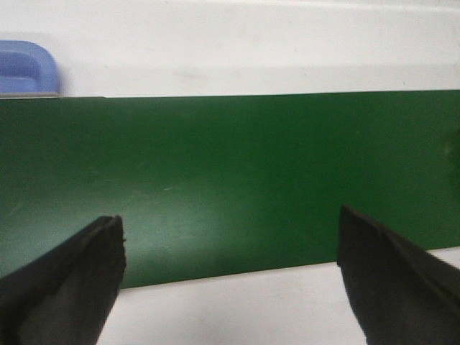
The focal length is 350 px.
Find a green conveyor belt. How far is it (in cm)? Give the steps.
Position in the image: (223, 185)
Endpoints: (228, 97), (231, 273)
Size in pixels = √((231 - 228)² + (273 - 97)²) = 176 px
Real size ≈ 14.7 cm
Distance = focal length · real size / size in pixels = 350 · 14.7 / 176 = 29.2 cm
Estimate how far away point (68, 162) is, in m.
0.271
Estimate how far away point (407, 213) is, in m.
0.301
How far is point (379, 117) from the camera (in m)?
0.326
